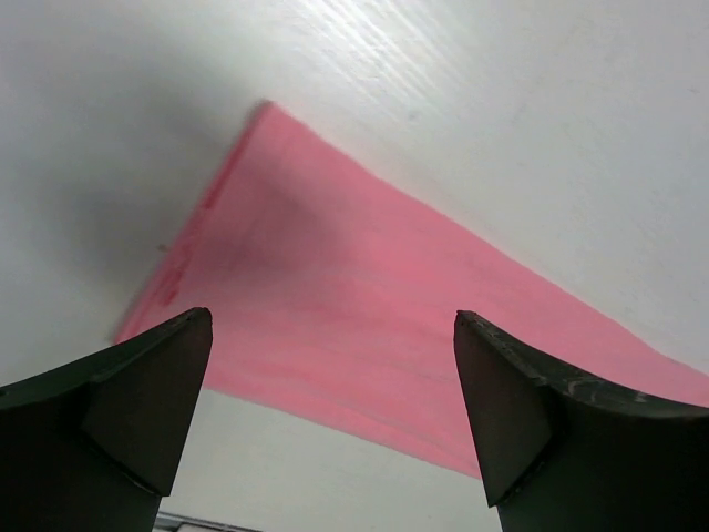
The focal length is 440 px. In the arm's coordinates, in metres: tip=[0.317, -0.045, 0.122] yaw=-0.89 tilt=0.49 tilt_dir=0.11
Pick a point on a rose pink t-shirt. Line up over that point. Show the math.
Rose pink t-shirt: at (366, 288)
Spot straight below the gripper: (284, 212)
Gap right in the picture ≈ 0.049 m
Gap up in the picture ≈ -0.057 m
Picture right, in the arm's axes = (cos(yaw), sin(yaw)) = (cos(-0.89), sin(-0.89)) = (0.629, -0.777)
Picture up, in the arm's axes = (-sin(yaw), cos(yaw)) = (0.777, 0.629)
Move = gap right · picture right + gap up · picture up = 0.049 · (0.629, -0.777) + (-0.057) · (0.777, 0.629) = (-0.013, -0.074) m
New position = tip + move = (0.317, -0.045) + (-0.013, -0.074) = (0.304, -0.119) m
Length of the move = √((-0.013)² + (-0.074)²) = 0.075 m
Lined up already (within 0.02 m)? 0.075 ≥ 0.02, so no
